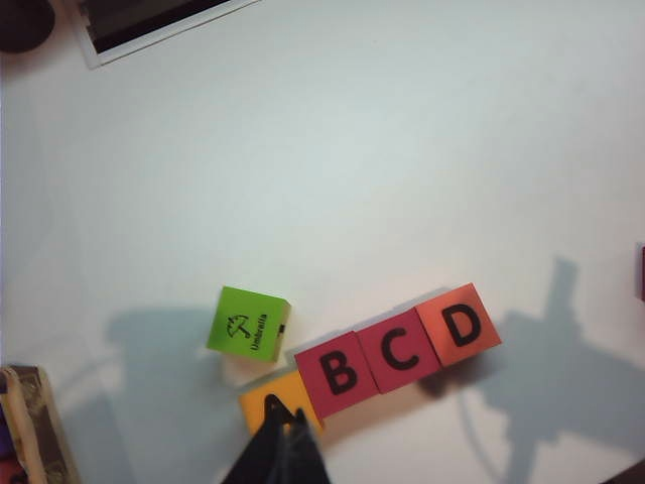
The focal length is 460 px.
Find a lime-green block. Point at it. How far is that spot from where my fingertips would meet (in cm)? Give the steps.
Where the fingertips would meet: pixel (286, 426), depth ≈ 9.5 cm
Lime-green block: pixel (249, 322), depth ≈ 36.1 cm
Forward = object depth − fingertip depth = 36.1 − 9.5 = 26.6 cm
Right of the fingertips ≈ -5.5 cm
Down from the fingertips ≈ 2.4 cm
Straight-line distance = √(forward² + right² + down²) = √(26.6² + (-5.5)² + 2.4²) = 27.3 cm
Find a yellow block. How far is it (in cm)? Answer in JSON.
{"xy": [287, 387], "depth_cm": 34.8}
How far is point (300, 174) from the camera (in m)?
0.44
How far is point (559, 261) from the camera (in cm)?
41.9
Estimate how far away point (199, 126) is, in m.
0.46
